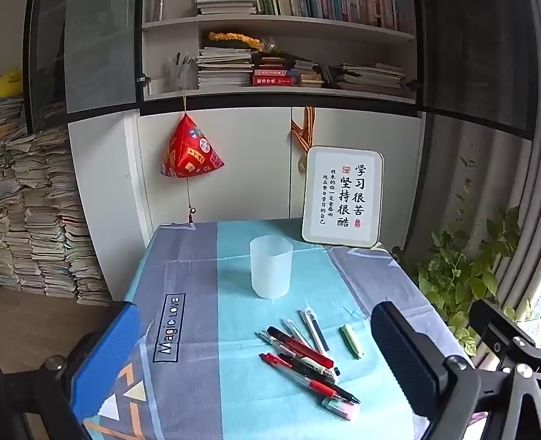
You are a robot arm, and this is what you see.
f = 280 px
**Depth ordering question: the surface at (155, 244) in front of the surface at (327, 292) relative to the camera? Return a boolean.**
False

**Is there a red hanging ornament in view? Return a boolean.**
True

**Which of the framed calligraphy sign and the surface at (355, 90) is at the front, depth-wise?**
The framed calligraphy sign.

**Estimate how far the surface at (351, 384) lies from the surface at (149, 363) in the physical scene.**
29.1 cm.

